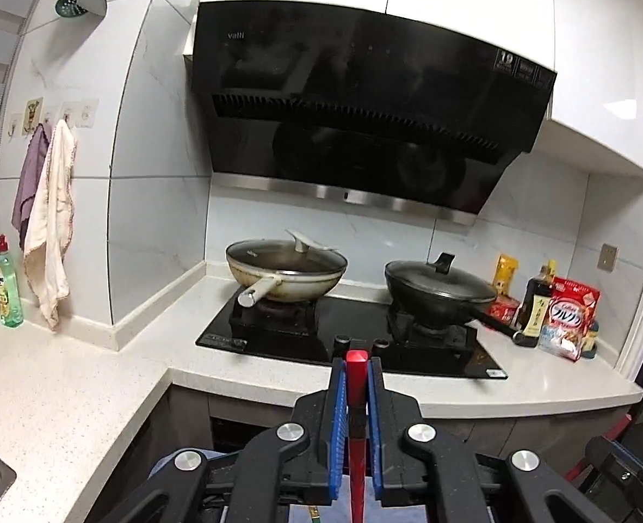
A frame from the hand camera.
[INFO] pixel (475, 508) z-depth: 4.6 cm
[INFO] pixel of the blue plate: no blue plate in view
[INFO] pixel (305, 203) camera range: 110.4 cm
